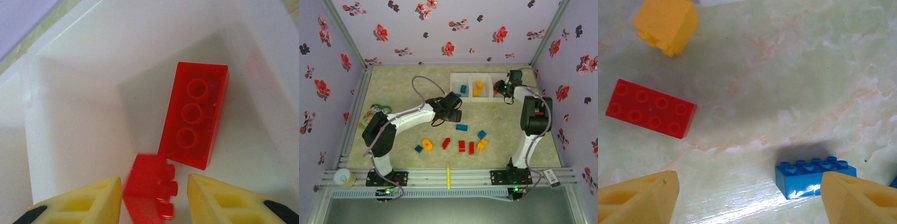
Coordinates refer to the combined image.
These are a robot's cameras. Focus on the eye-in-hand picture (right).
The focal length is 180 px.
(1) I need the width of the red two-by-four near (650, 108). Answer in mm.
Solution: around 31 millimeters
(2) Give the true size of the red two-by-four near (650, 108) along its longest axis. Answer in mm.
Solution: around 64 millimeters
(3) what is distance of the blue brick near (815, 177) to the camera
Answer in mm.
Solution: around 153 millimeters
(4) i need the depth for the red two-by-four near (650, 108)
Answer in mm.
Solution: around 147 millimeters
